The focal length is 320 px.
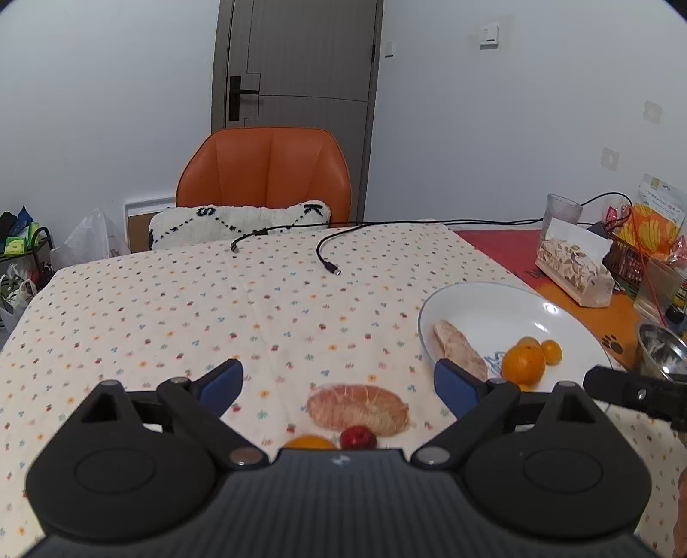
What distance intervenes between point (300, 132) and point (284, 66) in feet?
2.81

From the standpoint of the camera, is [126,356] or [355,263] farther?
[355,263]

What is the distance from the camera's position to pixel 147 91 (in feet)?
3.65

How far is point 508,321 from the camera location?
31.8 cm

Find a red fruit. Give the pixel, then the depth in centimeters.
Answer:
(357,438), 18.8 centimeters

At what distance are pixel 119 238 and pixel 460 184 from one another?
157.1 cm

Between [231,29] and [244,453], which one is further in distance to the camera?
[231,29]

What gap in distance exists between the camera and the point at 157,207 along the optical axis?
1386 millimetres

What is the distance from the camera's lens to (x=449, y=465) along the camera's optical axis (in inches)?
2.26

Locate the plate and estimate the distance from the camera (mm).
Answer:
(485, 301), 327 mm

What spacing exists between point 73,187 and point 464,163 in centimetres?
185.0

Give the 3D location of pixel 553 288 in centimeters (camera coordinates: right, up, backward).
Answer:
(34.2, -0.3, -43.2)

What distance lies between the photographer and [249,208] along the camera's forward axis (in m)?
0.77

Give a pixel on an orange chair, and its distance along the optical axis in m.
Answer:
(266, 172), 0.835 m

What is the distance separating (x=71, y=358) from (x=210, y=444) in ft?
0.94

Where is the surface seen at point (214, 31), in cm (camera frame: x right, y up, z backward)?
(-61.4, 124.1, -108.8)

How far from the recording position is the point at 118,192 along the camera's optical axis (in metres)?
1.29

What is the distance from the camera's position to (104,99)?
102.4cm

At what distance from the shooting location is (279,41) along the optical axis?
1234mm

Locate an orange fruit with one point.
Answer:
[310, 442]

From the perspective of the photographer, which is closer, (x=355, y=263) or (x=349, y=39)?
(x=355, y=263)
